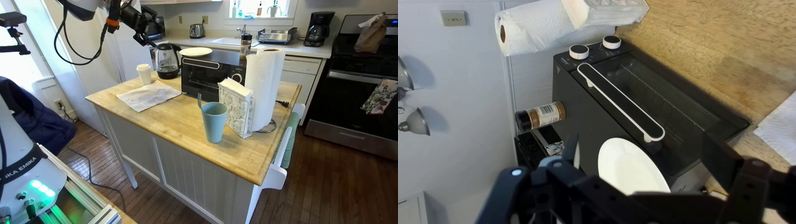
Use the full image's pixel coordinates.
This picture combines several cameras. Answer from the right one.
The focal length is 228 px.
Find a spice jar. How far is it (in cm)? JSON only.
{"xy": [548, 113], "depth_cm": 48.3}
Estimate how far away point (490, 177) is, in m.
2.099
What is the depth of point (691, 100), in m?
0.405
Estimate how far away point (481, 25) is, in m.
1.356
